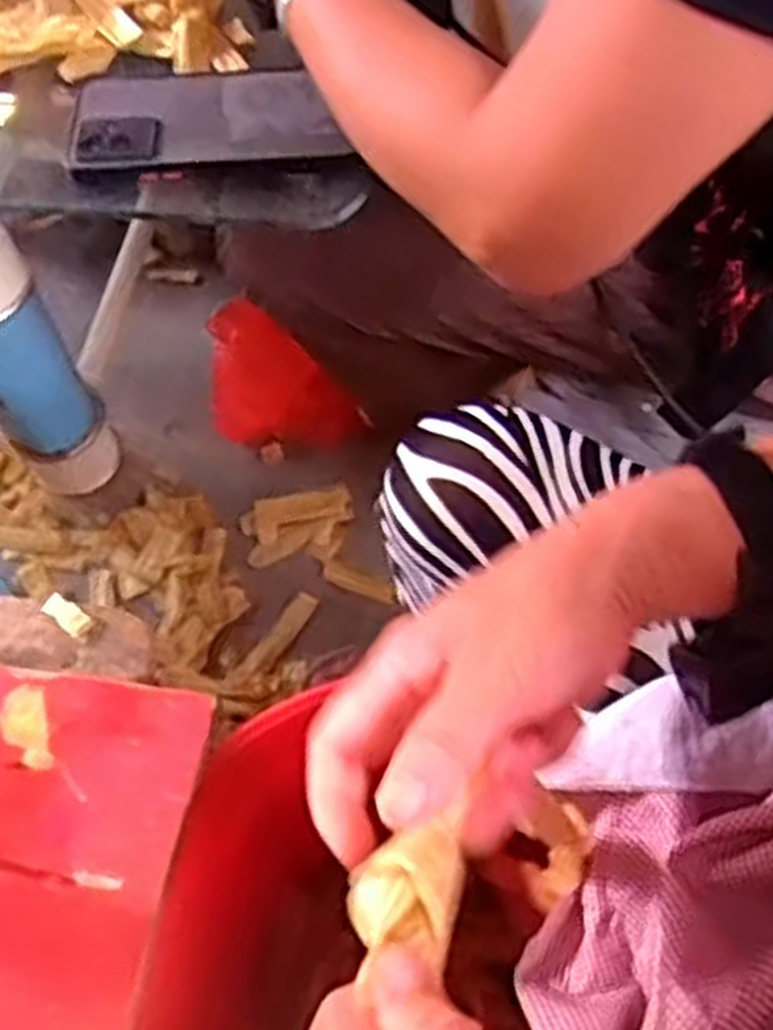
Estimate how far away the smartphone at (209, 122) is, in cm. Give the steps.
Edges: (67, 151), (348, 142)
True span across the line of sight ≈ 16.0 cm
Apparent span = √((348 - 67)² + (151 - 142)²) = 281 px
Focal length ≈ 1050 px
Distance from the camera = focal length · true span / apparent span = 1050 · 16.0 / 281 = 59.8 cm
